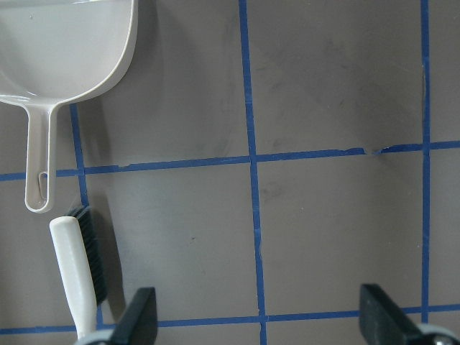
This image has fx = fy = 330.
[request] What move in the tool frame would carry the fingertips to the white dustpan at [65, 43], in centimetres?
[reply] 23.9 centimetres left, 20.5 centimetres up, 30.9 centimetres forward
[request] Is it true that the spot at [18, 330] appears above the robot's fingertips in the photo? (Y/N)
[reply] N
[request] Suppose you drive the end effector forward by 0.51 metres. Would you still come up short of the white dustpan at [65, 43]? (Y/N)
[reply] N
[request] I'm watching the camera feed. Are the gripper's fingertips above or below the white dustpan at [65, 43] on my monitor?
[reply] below
